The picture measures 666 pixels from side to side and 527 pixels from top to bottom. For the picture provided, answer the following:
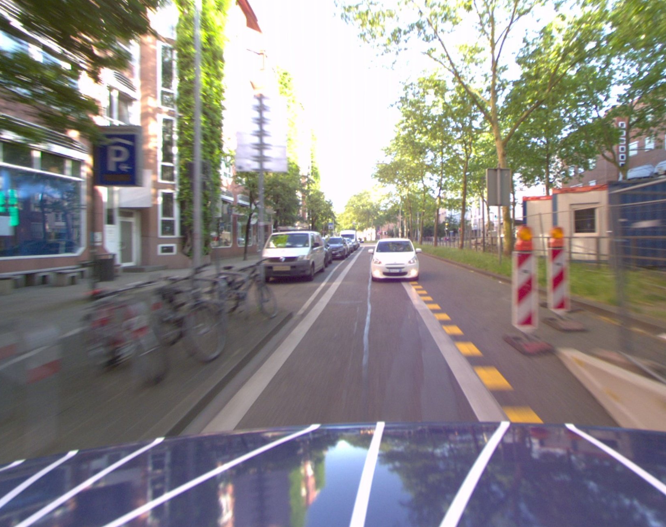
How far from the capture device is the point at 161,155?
62.2 feet

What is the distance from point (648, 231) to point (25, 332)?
14334mm

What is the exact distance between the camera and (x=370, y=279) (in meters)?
14.5

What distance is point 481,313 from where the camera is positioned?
8005mm

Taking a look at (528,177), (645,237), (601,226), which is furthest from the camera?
(528,177)

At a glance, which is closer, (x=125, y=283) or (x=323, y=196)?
(x=125, y=283)

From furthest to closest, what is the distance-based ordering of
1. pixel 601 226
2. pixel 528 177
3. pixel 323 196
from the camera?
pixel 323 196, pixel 528 177, pixel 601 226

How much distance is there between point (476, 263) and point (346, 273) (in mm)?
6089

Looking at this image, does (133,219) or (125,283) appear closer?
(125,283)

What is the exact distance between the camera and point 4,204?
12.7 metres

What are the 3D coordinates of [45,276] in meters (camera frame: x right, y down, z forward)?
(-9.07, 0.37, 13.41)

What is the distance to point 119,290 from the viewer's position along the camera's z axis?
41.9 feet

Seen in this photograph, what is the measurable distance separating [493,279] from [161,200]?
15429 millimetres

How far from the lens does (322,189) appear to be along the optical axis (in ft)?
201

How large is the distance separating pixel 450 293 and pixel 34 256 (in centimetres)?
1374

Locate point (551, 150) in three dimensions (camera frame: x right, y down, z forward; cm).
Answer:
(1771, -899, 2686)

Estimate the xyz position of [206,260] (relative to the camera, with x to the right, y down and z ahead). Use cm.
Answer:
(-664, -22, 2144)

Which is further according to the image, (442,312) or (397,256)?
(397,256)

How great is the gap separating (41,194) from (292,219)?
20394mm

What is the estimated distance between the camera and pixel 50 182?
1431 centimetres

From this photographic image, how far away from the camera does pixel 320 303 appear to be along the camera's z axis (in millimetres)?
9688

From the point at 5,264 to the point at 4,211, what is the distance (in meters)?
3.12

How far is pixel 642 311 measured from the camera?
6.56 m
